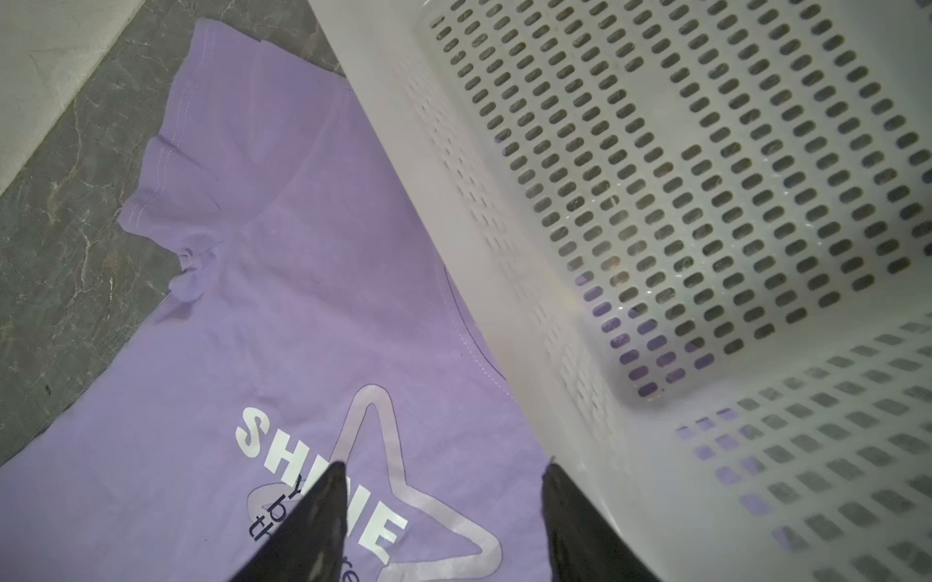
Prompt: Does the shirt near (277, 302) come before or after the image centre in a right-to-left scan?
[A] after
[B] before
Response: [A] after

Prompt: Relative to the shirt near (277, 302), is steering to the right a move away from or toward it?
[A] toward
[B] away from
Response: [B] away from

